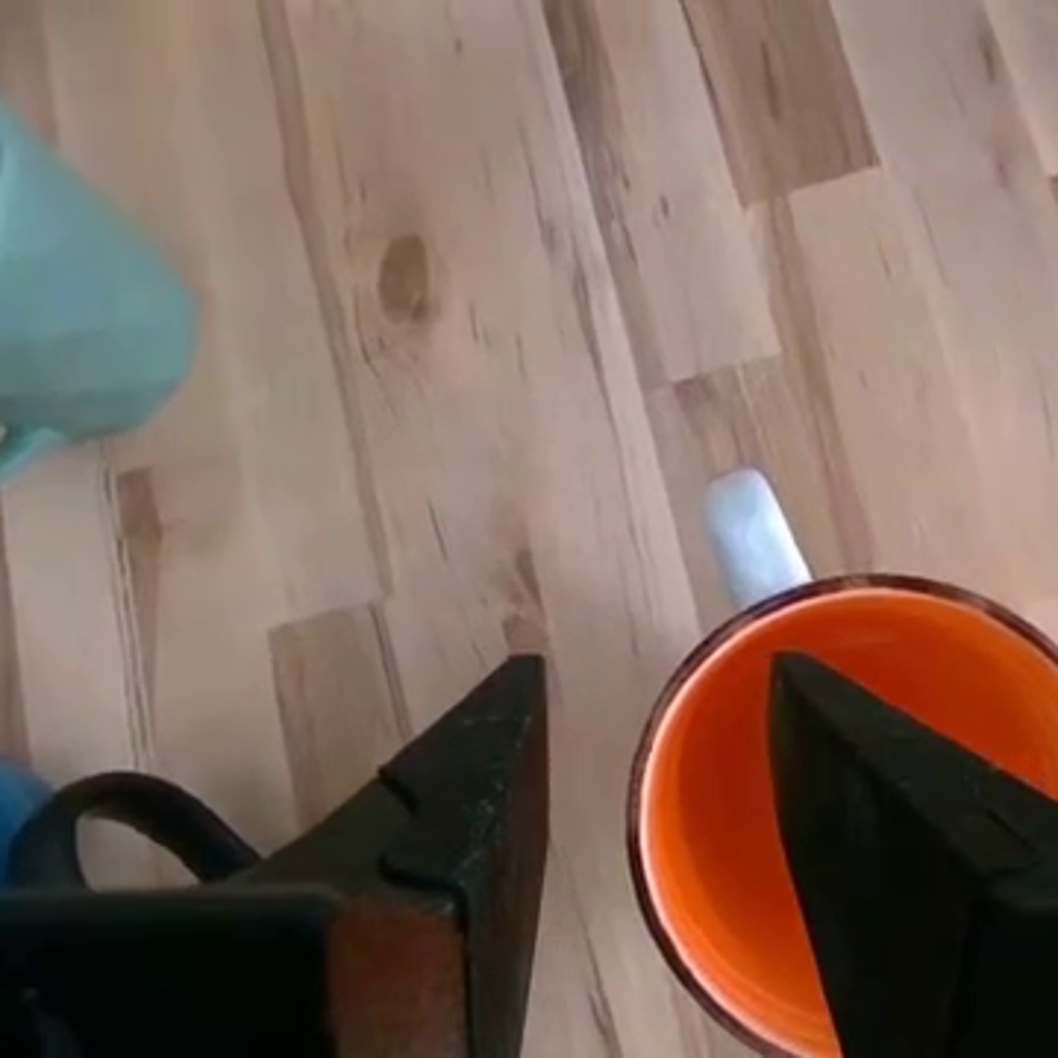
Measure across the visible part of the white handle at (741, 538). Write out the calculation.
Actual size ~ 1.5 cm
Opposite edges: (714, 550), (785, 521)
Size in the image = sqrt((785 - 714)**2 + (550 - 521)**2) = 77 px
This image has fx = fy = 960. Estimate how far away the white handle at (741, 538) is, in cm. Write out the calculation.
Depth = focal length * actual size / size in the image = 960 * 1.5 / 77 = 18.7 cm
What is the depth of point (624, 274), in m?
0.30
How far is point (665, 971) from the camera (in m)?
0.27
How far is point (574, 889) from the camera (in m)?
0.27
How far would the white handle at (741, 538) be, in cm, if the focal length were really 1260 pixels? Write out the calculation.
Depth = focal length * actual size / size in the image = 1260 * 1.5 / 77 = 24.5 cm
